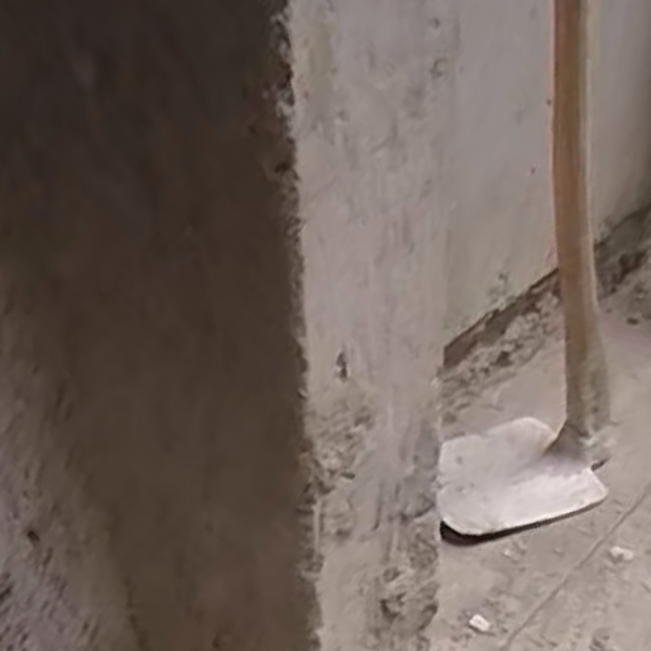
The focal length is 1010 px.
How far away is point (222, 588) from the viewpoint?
1.987 ft

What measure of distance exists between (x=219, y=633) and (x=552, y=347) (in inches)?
37.17

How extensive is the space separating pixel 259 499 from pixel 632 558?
0.746 metres

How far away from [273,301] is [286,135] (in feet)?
0.256

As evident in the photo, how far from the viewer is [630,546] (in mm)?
1160

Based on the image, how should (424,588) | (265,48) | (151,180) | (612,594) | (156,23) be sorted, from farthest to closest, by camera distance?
(612,594)
(424,588)
(151,180)
(156,23)
(265,48)

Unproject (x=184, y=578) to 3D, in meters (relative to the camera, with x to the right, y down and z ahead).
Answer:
(-0.090, 0.163, 0.639)

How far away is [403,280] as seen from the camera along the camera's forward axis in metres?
0.497

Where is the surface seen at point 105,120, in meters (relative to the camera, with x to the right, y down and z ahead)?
(-0.104, -0.096, 0.494)

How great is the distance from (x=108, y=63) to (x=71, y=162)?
0.079m

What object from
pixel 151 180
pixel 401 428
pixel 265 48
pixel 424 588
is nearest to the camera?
pixel 265 48

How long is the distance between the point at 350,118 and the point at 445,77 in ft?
0.209

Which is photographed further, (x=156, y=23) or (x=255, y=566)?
(x=255, y=566)

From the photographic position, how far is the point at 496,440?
129.8 centimetres

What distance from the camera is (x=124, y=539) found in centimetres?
68.1

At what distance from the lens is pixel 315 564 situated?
524 mm

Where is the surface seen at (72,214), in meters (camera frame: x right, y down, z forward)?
(-0.135, -0.058, 0.553)

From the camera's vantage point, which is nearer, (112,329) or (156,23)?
(156,23)

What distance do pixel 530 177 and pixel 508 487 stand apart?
36.8 cm

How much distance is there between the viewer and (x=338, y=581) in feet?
1.800

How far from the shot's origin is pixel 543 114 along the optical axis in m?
1.068

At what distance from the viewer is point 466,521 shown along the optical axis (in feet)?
3.805

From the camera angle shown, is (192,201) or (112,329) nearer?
(192,201)
